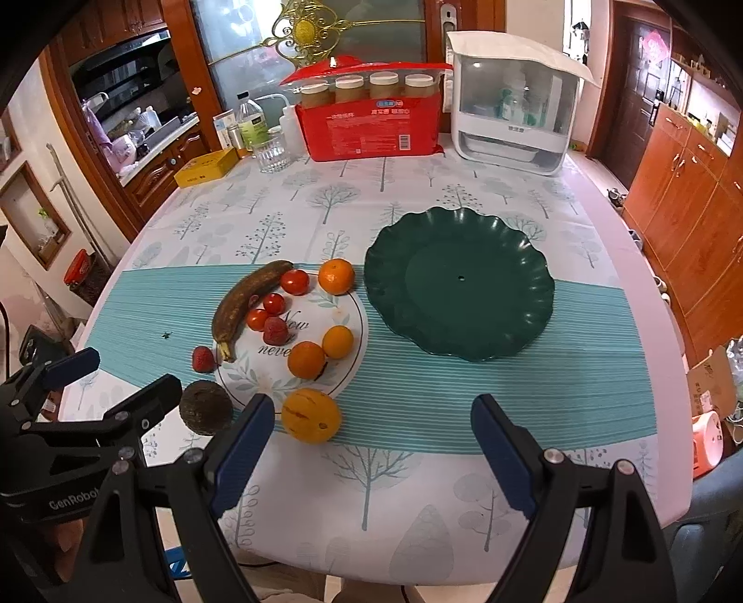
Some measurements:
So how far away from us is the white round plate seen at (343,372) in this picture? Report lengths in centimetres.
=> About 29.9 cm.
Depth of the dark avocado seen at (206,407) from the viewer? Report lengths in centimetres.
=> About 23.2 cm.
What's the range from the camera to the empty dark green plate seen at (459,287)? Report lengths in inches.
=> About 13.1 in.
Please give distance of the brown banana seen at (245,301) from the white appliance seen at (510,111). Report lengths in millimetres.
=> About 576 mm.
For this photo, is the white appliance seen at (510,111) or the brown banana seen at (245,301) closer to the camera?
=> The brown banana.
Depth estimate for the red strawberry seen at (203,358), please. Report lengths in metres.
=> About 0.295 m.
